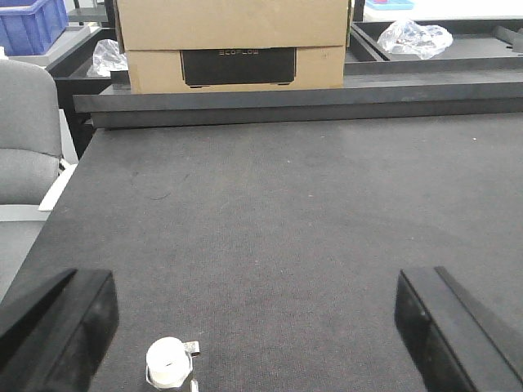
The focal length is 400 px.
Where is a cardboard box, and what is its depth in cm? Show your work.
Position in the image: (198, 45)
Endpoints: (124, 46), (345, 46)
Span in pixels = 345 - 124 = 221 px
Actual span: about 45.8 cm
Depth = focal length * actual span / span in pixels = 400 * 45.8 / 221 = 82.9 cm
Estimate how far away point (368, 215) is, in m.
0.637
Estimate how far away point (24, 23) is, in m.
1.343
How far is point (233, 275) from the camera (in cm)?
53.4
